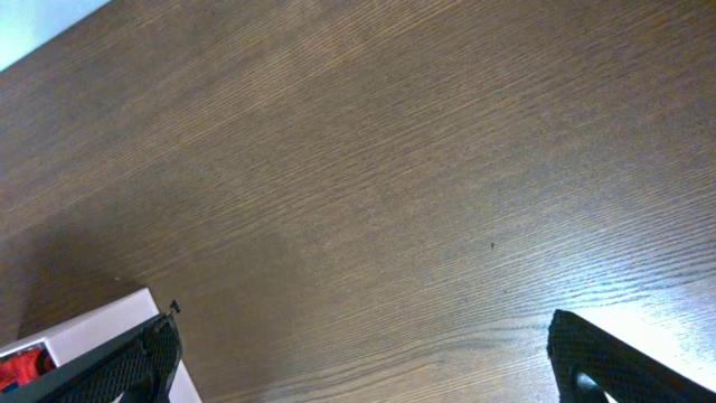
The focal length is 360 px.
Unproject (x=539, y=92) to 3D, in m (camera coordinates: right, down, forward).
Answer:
(0.148, -0.086, 0.288)

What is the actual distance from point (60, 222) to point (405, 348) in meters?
0.374

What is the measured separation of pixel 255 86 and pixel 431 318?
26.0 centimetres

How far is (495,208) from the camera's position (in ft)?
0.994

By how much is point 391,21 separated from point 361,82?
0.054 meters

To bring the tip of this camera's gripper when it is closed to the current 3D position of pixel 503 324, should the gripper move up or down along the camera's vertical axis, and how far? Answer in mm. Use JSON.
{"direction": "down", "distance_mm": 72}

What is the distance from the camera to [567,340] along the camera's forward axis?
8.6 cm

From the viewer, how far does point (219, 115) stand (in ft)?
1.098

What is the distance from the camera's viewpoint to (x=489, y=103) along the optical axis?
0.295 m

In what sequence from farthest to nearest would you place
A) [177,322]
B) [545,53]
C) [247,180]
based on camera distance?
[177,322]
[247,180]
[545,53]

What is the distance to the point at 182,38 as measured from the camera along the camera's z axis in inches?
13.09

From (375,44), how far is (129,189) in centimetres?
27.5

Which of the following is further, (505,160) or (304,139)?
(304,139)

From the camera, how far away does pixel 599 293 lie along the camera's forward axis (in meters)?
0.297

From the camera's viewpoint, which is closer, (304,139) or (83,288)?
(304,139)

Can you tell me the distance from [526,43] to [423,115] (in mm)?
97

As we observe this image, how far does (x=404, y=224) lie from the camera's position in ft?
1.040

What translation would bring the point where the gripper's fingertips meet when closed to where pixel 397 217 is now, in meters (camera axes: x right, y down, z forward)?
(0.038, -0.019, 0.223)

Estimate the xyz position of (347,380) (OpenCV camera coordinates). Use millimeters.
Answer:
(-7, 170, 342)

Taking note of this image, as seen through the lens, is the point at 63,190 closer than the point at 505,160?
No

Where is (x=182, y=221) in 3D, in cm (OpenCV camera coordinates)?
(-16.7, 2.0, 35.2)

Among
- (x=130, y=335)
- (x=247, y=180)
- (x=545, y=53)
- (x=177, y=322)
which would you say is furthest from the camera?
(x=177, y=322)

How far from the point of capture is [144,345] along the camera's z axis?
7.9 centimetres

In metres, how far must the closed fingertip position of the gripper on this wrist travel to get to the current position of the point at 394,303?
0.241

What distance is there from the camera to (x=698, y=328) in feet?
0.944

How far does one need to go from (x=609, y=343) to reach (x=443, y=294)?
251mm

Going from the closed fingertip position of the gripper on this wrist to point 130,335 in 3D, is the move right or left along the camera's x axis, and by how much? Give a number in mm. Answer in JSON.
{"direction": "left", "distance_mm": 48}
